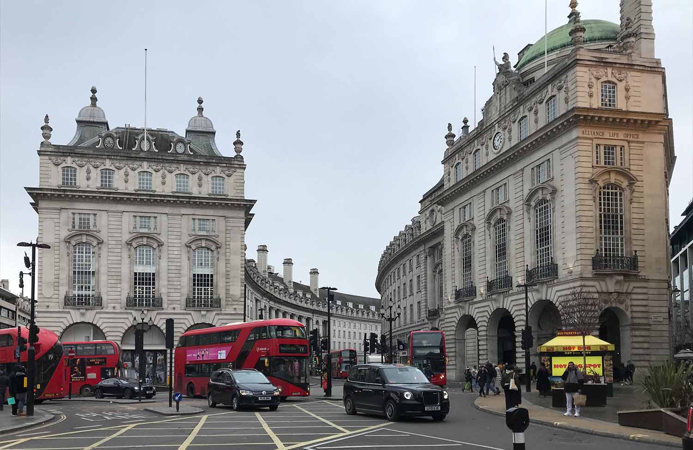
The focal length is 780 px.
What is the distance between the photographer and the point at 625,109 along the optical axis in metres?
47.8

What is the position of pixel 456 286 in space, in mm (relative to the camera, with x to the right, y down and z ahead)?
(9308, 5212, 66438)

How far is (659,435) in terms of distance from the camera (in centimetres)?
1952

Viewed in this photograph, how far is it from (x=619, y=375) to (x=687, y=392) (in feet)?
87.9

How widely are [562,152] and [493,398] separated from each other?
18370 millimetres

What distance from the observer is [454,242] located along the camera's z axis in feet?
219

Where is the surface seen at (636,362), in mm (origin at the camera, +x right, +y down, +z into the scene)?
(17135, 8125, 46219)

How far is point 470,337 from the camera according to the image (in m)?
66.2

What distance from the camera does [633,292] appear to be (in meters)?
46.7

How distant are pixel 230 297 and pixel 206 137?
665 inches

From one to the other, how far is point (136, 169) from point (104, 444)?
54.5 m

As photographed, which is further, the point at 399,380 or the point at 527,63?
the point at 527,63

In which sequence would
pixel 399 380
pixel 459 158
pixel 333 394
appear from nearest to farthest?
pixel 399 380, pixel 333 394, pixel 459 158

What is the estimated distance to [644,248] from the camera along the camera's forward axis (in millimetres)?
47375

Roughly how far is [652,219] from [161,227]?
42.2 meters

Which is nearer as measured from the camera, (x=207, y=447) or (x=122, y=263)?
(x=207, y=447)

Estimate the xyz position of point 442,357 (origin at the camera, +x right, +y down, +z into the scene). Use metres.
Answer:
(6.91, 9.53, 56.47)

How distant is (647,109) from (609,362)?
58.3 feet

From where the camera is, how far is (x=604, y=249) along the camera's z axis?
4722cm

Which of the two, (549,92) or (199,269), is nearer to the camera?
(549,92)

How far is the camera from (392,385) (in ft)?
82.7

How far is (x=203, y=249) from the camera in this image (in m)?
71.9

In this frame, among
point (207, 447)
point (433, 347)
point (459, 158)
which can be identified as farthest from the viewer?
point (459, 158)
